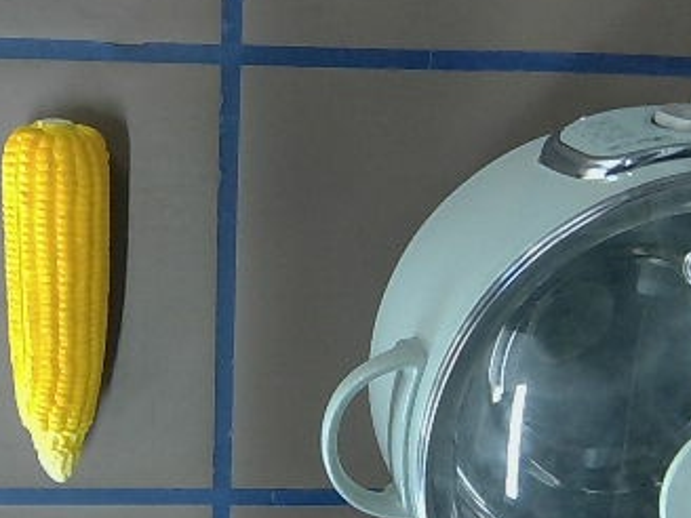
**Now determine: the spot at pixel (333, 346) or the spot at pixel (576, 186), which is farther from the camera?**
The spot at pixel (333, 346)

**Between the spot at pixel (237, 426) and the spot at pixel (677, 260), which is further from where the shot was taken?**
The spot at pixel (237, 426)

**For this image, determine the depth of the spot at pixel (293, 283).**
50.5 centimetres

**Range to the spot at pixel (1, 479)?**
51.7 centimetres

